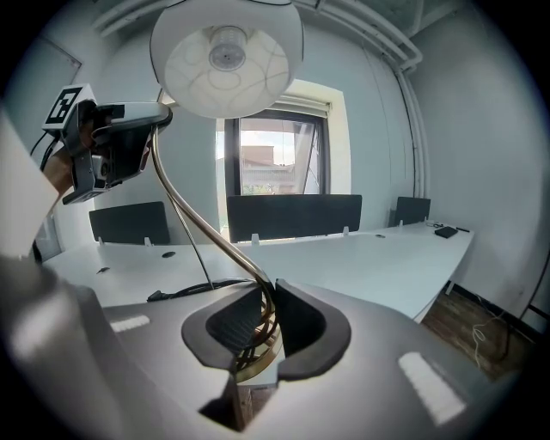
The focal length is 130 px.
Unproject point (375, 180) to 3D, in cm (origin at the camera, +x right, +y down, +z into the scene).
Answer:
(77.9, -28.6, 82.1)

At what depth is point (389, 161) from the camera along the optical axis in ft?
2.739

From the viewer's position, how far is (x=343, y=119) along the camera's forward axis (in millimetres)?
708

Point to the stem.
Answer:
[197, 220]

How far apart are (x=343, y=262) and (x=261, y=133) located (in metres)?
1.055

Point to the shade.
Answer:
(228, 55)

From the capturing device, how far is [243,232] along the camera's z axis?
2.123 ft

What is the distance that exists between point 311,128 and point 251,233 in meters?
1.057

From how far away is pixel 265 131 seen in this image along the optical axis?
37.06 inches

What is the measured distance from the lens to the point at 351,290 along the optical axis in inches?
12.60

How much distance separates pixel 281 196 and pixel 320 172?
1.967 feet

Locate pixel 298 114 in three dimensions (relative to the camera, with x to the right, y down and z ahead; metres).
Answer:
(0.203, -0.848, 0.888)

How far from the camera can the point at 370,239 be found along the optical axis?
665 mm

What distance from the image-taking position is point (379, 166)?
810 millimetres

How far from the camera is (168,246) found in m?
0.598

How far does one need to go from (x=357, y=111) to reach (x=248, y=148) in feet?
2.892

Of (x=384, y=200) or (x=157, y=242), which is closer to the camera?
(x=157, y=242)

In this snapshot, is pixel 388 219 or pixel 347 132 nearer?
pixel 347 132

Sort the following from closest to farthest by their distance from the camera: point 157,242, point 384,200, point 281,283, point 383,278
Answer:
point 281,283, point 383,278, point 157,242, point 384,200
